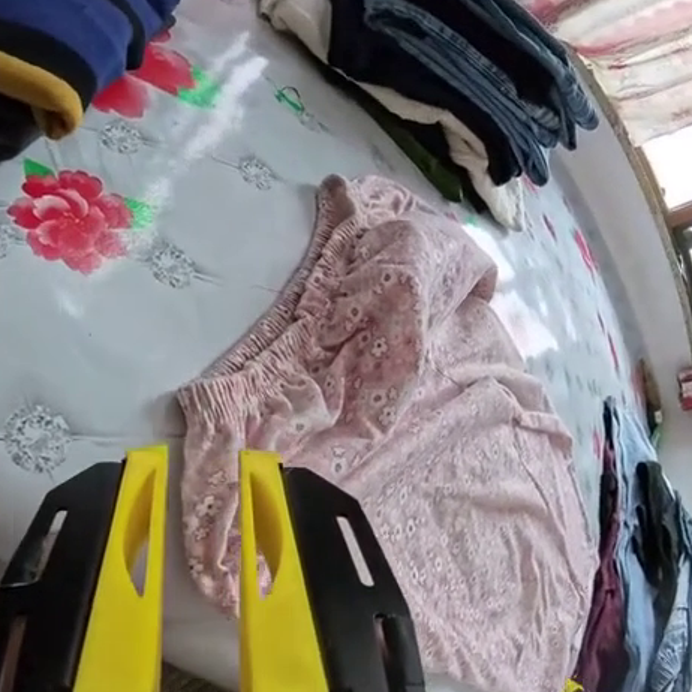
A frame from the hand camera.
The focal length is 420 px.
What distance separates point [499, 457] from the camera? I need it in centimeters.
About 46.8 cm

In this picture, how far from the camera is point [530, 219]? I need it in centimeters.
About 103.9 cm

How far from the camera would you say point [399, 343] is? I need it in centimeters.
About 30.3 cm

